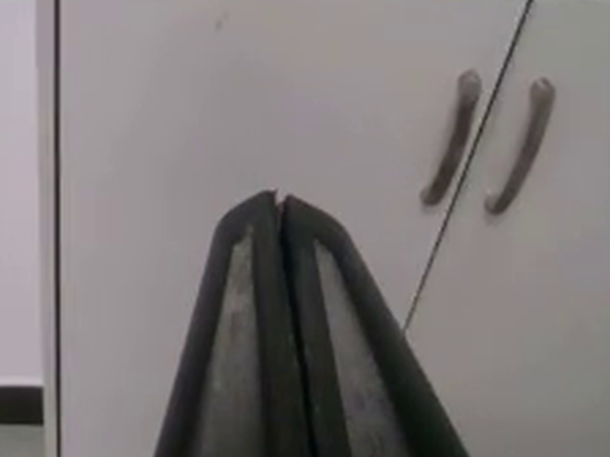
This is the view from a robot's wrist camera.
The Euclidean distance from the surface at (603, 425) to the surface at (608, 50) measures 356 mm.
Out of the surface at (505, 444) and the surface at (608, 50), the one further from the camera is the surface at (505, 444).
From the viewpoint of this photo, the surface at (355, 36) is 453 mm away.
